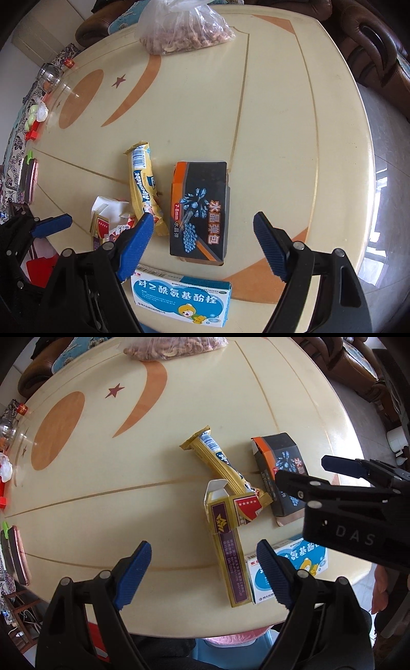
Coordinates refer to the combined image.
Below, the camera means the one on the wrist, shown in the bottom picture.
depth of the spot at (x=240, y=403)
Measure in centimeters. Estimated at 18.8 centimeters.
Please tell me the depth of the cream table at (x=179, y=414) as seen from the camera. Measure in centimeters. It's about 18.7 centimeters away.
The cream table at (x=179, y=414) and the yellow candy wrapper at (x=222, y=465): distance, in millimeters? Approximately 104 millimeters.
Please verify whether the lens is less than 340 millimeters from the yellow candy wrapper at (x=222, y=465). Yep
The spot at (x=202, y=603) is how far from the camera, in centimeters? 16.6 centimeters, roughly.
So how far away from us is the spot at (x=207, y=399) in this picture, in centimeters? I'd estimate 18.9 centimeters.
